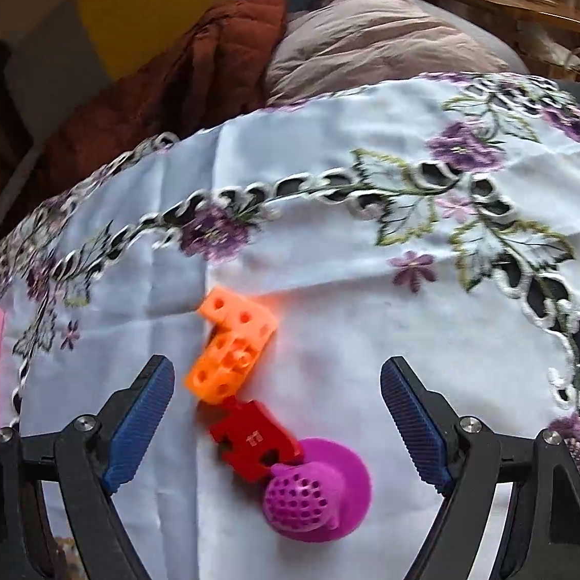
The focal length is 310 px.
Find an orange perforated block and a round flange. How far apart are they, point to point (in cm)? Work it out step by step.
Orange perforated block: at (230, 345), depth ~ 16.2 cm
Round flange: at (315, 498), depth ~ 9.5 cm
Difference in the image plane ~ 6.0 cm
Depth difference = 16.2 - 9.5 = 6.7 cm
Total distance = sqrt(difference in the image plane**2 + depth difference**2) = sqrt(6.0**2 + 6.7**2) = 9.0 cm
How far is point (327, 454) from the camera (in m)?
0.136
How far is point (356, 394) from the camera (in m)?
0.150
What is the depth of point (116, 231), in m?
0.274
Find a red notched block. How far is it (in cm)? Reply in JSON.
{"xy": [253, 440], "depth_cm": 13.7}
